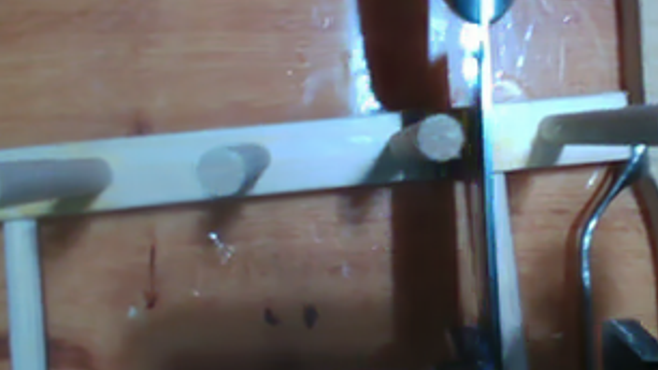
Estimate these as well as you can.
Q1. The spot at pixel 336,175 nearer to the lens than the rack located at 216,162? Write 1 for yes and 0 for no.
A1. 0

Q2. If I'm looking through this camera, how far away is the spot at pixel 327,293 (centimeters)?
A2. Roughly 28.5 cm.

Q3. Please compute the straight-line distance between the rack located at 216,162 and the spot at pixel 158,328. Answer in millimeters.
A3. I get 119 mm.

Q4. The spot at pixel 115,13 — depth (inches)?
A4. 11.2 in, roughly.

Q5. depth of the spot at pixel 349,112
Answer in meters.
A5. It's roughly 0.285 m from the lens.

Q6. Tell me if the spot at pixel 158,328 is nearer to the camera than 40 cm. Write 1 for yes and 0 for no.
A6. 1

